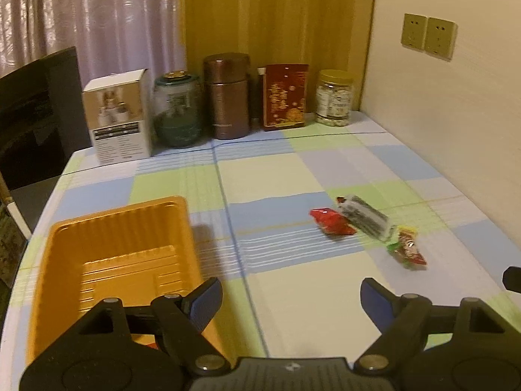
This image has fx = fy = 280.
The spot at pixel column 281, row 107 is 64 mm above the work surface.
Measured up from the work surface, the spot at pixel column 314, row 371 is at 222 mm.
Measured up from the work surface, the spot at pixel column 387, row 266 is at 0 mm.
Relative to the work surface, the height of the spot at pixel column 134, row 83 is 179 mm.
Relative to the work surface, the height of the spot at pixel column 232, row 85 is 129 mm.
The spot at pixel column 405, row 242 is 30 mm above the work surface.
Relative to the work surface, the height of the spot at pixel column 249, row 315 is 0 mm.
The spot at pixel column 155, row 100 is 121 mm above the work surface.
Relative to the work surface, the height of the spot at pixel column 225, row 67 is 173 mm.
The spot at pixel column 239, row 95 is 104 mm above the work surface.
